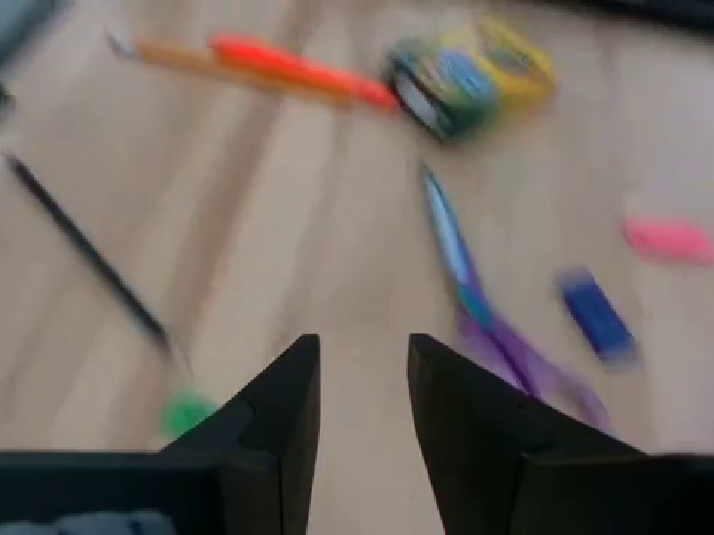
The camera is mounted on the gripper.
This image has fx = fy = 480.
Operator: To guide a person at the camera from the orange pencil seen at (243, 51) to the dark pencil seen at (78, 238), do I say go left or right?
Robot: Left
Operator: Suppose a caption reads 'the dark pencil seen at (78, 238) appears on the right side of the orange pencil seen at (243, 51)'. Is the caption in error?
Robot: Yes
